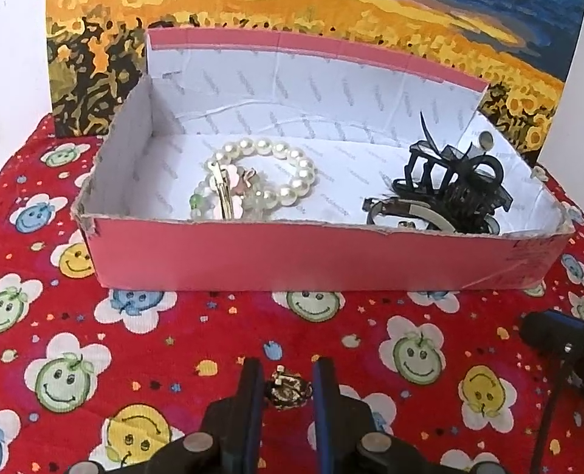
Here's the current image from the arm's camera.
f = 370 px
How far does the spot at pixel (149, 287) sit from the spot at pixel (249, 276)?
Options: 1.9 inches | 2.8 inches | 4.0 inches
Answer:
1.9 inches
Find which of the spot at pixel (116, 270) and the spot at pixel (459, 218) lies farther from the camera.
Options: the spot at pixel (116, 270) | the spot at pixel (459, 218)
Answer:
the spot at pixel (459, 218)
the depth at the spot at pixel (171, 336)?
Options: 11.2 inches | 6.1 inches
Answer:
6.1 inches
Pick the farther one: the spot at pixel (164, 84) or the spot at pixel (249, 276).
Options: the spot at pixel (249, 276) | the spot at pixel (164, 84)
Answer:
the spot at pixel (164, 84)
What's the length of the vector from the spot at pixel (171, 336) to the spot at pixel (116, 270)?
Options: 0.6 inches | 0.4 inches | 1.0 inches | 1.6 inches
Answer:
1.6 inches
